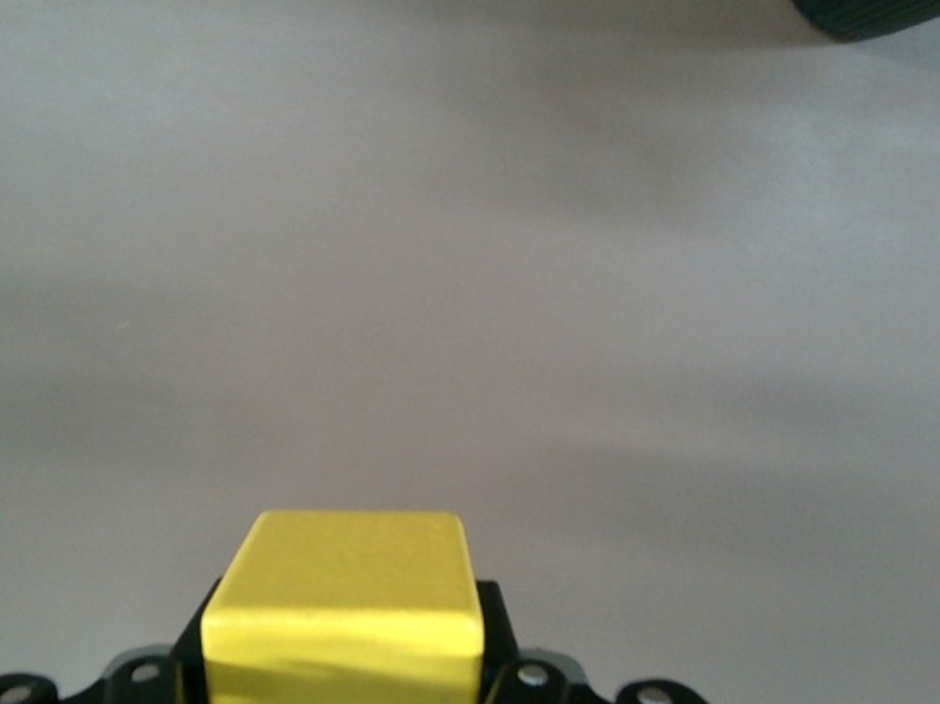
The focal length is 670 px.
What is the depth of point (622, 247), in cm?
40.0
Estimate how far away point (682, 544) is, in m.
0.45
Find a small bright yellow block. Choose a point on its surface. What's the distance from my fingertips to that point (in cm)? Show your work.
Where the fingertips would meet: pixel (361, 617), depth ~ 16.4 cm
Small bright yellow block: pixel (341, 620), depth ~ 12.2 cm
Ahead = object depth - fingertip depth = 12.2 - 16.4 = -4.2 cm
Right of the fingertips ~ -0.1 cm
Down from the fingertips ~ -1.5 cm
Straight-line distance = sqrt(ahead**2 + right**2 + down**2) = sqrt((-4.2)**2 + (-0.1)**2 + (-1.5)**2) = 4.5 cm
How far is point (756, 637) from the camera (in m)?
0.46
